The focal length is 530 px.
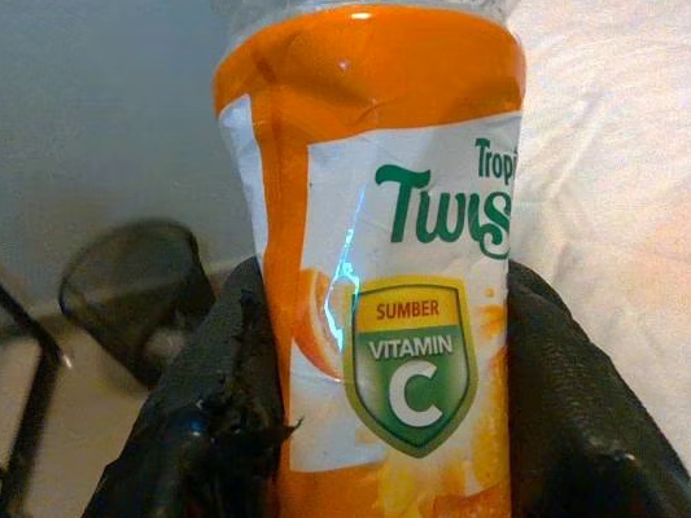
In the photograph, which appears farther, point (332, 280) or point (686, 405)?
point (686, 405)

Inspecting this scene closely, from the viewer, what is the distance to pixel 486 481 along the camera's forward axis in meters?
0.070

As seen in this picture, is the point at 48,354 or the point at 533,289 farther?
the point at 48,354

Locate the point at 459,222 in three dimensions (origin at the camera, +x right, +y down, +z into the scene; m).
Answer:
(0.014, -0.005, 0.068)

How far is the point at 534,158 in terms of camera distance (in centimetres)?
42.8

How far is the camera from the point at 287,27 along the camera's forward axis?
0.211 feet

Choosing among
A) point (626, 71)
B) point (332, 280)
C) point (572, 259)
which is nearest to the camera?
point (332, 280)

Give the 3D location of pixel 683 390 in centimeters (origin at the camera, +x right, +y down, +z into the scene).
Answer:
(18.0, 7.0, 29.1)

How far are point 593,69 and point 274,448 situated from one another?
0.512 metres

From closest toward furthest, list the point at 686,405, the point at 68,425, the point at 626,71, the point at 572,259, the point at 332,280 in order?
the point at 332,280 → the point at 686,405 → the point at 572,259 → the point at 626,71 → the point at 68,425

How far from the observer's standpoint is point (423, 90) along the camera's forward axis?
65 millimetres

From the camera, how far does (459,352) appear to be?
0.069 meters

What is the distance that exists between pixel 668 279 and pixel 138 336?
868 millimetres

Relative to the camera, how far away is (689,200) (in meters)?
0.359

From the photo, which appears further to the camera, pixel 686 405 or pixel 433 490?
pixel 686 405

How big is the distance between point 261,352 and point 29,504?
100.3cm

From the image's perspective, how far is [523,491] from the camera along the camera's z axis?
0.071m

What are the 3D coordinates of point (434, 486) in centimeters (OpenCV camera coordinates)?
(1.1, 2.8, 6.8)

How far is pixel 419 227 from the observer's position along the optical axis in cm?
6.7

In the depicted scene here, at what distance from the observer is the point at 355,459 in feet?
0.219

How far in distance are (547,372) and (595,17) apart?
586 mm

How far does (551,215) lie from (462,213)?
0.349 m
